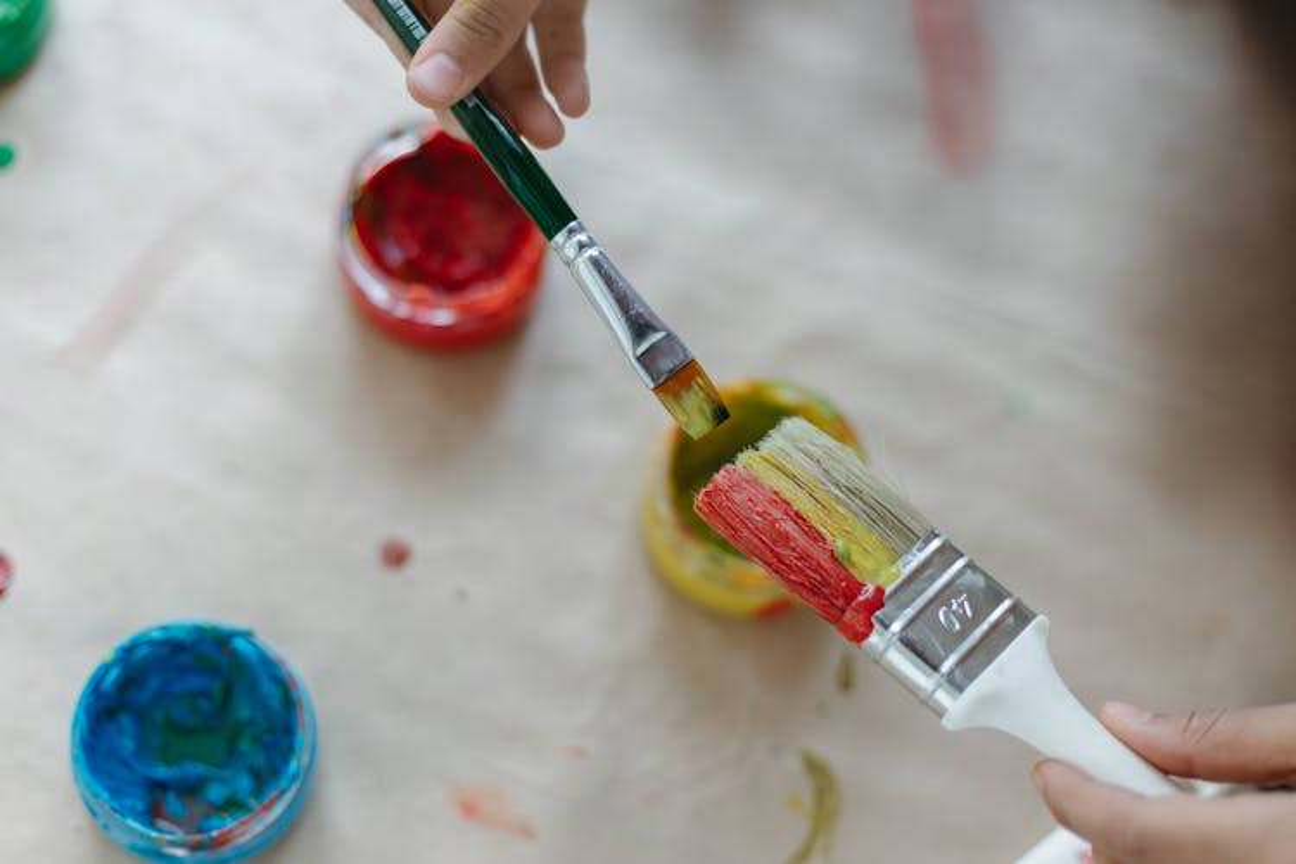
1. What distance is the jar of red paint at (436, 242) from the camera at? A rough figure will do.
0.72 meters
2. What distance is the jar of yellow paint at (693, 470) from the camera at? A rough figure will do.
0.69 meters
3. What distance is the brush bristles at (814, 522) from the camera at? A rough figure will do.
0.57 meters
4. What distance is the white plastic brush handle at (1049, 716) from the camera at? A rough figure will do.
0.55 meters
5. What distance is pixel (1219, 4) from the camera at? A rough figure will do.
0.80 meters
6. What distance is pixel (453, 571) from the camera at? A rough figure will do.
0.68 meters
